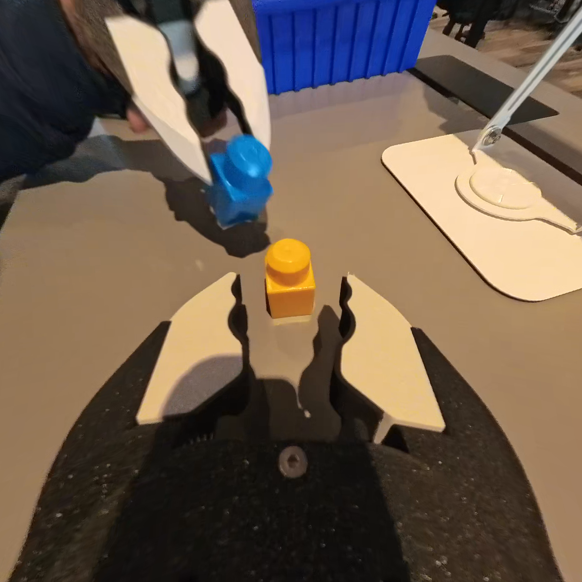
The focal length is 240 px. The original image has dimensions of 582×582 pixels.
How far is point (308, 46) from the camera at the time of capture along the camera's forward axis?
356 mm

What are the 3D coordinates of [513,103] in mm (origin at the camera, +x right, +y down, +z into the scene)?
(229, -193, 251)

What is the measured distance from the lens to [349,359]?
0.256ft

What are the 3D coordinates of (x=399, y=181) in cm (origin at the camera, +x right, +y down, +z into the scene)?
(11.8, -12.0, 26.6)

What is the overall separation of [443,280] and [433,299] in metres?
0.02

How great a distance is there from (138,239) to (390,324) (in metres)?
0.24

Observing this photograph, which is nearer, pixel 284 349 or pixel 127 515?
pixel 127 515

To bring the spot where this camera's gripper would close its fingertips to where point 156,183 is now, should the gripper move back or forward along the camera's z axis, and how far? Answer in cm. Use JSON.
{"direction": "forward", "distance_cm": 13.3}

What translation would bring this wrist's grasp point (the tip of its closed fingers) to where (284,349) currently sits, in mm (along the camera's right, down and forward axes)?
(-5, 50, 29)

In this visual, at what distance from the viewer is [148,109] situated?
0.14 meters

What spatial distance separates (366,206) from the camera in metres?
0.25

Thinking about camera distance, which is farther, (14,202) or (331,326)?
(14,202)

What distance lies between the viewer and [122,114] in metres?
0.35

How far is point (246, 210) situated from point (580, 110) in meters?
0.51

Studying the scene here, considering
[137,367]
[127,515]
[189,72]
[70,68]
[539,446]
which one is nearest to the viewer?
[127,515]

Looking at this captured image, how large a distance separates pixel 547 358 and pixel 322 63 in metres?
0.47

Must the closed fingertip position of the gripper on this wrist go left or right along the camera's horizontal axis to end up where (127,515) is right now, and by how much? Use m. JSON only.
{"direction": "left", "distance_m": 0.029}

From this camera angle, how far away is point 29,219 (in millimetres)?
250

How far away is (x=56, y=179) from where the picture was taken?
11.20 inches

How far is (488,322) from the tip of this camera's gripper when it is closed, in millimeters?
153

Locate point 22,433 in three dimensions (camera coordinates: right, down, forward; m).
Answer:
(-0.164, 0.087, 0.149)

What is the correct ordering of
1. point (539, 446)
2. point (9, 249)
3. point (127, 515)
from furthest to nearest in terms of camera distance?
point (9, 249), point (539, 446), point (127, 515)

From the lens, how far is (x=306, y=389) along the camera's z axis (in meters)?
0.16

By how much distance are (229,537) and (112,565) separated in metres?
0.02

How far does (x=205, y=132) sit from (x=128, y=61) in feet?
0.27

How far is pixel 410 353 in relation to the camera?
8.2 centimetres
